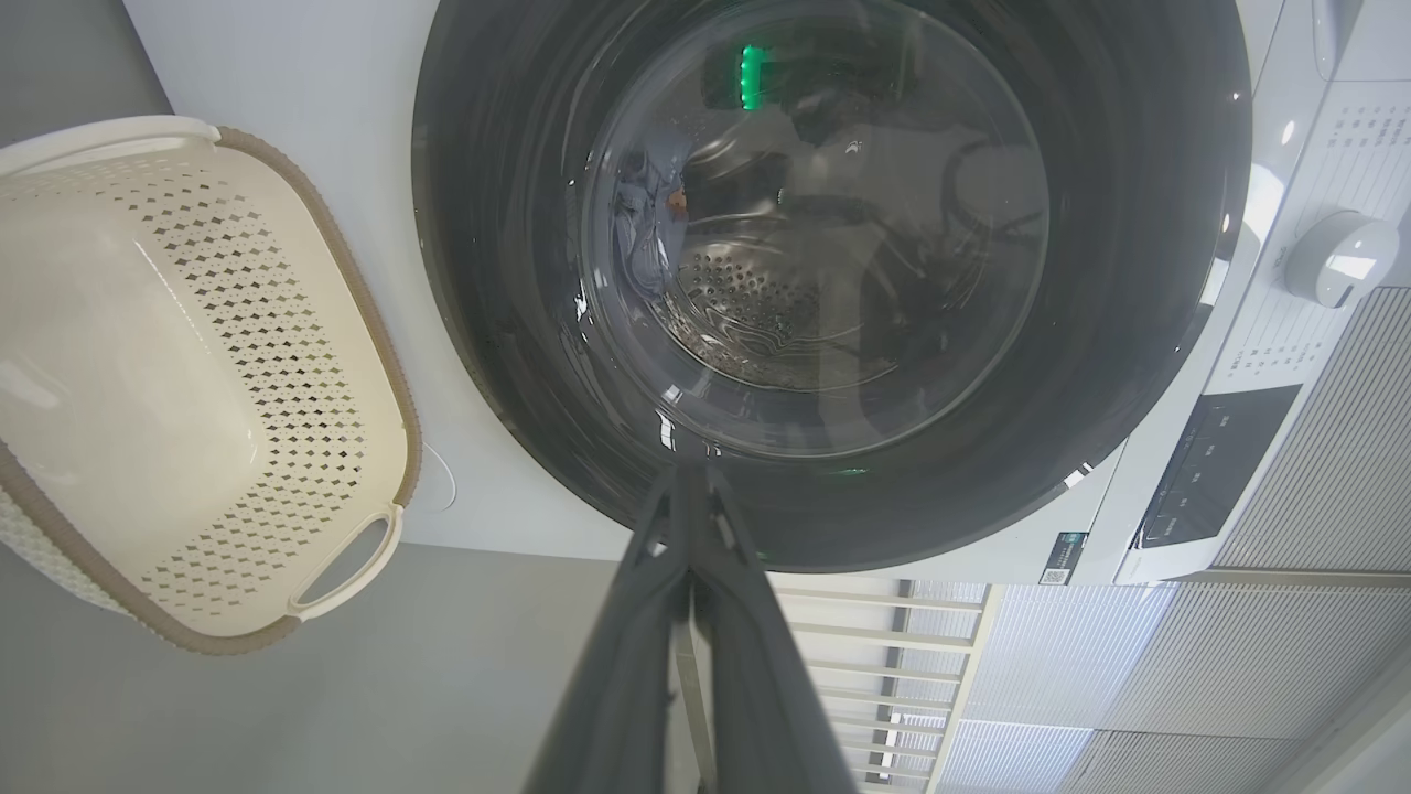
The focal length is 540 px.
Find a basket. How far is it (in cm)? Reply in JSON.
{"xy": [213, 444], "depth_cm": 41.0}
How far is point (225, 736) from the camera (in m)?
0.401
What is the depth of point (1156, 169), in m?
0.254
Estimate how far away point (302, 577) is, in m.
0.364
